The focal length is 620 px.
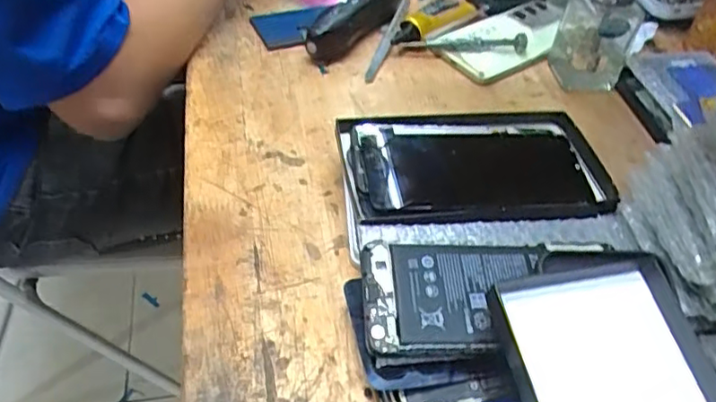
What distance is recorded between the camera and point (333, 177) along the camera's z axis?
1.490 ft

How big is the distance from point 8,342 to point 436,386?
3.042ft

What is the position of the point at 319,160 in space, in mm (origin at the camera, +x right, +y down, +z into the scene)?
(-28, -30, 461)

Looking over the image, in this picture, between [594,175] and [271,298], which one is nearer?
[271,298]

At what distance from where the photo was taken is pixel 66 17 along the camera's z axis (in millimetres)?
378

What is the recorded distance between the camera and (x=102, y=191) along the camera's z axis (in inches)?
23.97

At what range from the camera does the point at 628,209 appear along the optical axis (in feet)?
1.358

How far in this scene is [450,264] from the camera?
1.207ft

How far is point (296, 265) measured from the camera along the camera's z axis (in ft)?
1.316

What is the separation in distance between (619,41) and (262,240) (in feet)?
1.130

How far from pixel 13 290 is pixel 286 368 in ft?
1.623

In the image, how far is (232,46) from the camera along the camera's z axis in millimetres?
544

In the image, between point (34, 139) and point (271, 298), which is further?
point (34, 139)

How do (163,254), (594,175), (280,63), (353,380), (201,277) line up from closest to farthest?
1. (353,380)
2. (201,277)
3. (594,175)
4. (280,63)
5. (163,254)

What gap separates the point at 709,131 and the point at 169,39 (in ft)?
1.217

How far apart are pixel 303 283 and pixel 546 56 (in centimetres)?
32.8

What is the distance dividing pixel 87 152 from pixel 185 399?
0.313m

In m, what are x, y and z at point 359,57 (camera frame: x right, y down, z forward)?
(0.001, -0.128, 0.557)

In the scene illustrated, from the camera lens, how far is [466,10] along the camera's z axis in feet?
1.926

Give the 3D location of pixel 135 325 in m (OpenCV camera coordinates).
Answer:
(-0.416, 0.233, 1.166)

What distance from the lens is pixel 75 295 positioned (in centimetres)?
114.3

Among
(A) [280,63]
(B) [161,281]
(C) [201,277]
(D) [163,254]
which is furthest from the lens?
(B) [161,281]
